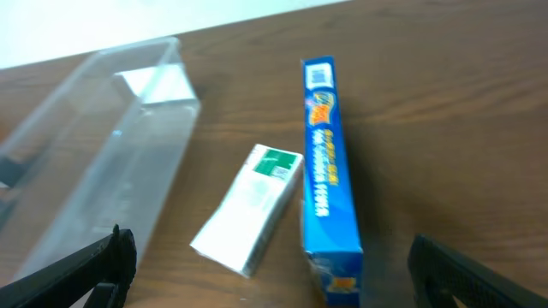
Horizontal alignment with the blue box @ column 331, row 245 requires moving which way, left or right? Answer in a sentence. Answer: I'd say right.
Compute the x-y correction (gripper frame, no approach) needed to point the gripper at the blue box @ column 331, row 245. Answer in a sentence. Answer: Move the gripper 0.028 m right and 0.022 m down.
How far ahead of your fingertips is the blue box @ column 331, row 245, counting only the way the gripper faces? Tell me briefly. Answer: 0.029 m forward.
